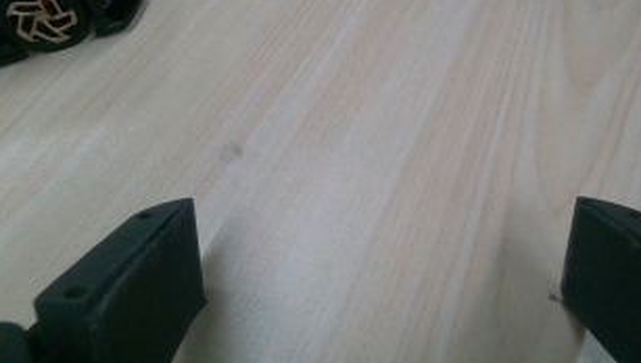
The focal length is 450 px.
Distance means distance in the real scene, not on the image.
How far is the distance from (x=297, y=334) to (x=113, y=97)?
0.085 meters

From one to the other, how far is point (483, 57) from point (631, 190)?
0.180 feet

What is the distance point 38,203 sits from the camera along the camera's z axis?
0.374ft

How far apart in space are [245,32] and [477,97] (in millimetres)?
72

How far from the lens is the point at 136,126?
0.125 metres

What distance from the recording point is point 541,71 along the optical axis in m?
0.131

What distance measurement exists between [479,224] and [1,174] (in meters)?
0.121

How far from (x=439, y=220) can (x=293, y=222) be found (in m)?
0.035

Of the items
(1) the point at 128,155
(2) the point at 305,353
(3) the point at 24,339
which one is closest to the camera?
(3) the point at 24,339

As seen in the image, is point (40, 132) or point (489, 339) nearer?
point (489, 339)

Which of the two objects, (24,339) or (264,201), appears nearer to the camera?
(24,339)

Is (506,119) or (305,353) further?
(506,119)

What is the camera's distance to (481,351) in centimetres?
9.3

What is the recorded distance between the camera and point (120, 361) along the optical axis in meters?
0.062

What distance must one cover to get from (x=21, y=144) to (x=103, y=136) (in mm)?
21

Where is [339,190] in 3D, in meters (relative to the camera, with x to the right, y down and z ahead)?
(0.005, 0.002, 0.114)

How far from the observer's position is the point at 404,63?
0.134m

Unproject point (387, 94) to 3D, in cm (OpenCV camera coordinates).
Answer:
(1.9, -2.4, 12.8)

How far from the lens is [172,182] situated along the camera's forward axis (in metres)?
0.116

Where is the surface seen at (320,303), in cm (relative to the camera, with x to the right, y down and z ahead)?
(0.0, 2.7, 10.0)

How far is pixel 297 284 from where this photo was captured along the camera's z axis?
0.334ft

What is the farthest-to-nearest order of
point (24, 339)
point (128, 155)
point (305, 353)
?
point (128, 155) → point (305, 353) → point (24, 339)

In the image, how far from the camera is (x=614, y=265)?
0.239 ft
